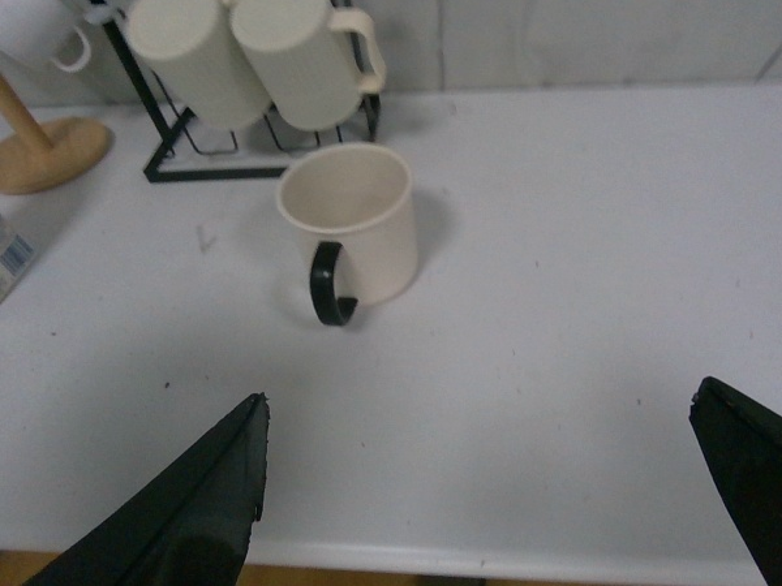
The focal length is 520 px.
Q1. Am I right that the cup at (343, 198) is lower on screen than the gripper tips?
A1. no

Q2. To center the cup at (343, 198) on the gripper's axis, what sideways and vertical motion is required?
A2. left by 6.7 cm; down by 7.9 cm

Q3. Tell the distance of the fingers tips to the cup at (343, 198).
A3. 32.4 cm

